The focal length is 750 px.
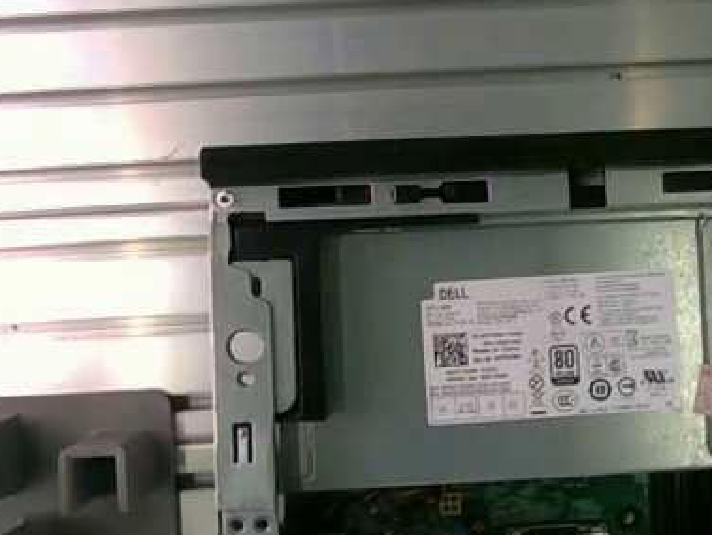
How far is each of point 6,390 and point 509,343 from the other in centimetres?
28.0

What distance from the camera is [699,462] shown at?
0.218 m

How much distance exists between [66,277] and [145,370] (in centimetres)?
6.2

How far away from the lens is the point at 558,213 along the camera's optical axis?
0.709 ft

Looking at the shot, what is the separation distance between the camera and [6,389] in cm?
38.5

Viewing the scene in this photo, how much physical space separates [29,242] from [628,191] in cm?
30.2

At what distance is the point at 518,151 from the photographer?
21.2cm

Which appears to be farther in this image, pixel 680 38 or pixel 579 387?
pixel 680 38

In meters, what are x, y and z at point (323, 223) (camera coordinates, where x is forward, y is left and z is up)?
(0.217, 0.009, 0.013)

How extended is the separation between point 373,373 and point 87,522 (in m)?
0.228

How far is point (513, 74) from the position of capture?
385 mm

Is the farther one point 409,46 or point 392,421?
point 409,46

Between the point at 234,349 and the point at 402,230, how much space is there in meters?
0.060

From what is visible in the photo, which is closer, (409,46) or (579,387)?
(579,387)

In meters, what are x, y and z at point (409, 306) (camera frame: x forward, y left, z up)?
(0.222, -0.016, -0.012)

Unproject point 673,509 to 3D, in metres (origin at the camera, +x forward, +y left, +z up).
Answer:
(0.353, -0.155, -0.118)

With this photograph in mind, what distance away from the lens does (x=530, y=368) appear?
221mm

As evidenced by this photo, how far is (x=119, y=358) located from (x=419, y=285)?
0.712 ft

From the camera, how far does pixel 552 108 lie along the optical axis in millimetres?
383

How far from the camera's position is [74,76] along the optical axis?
391 millimetres

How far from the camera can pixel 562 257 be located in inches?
8.71
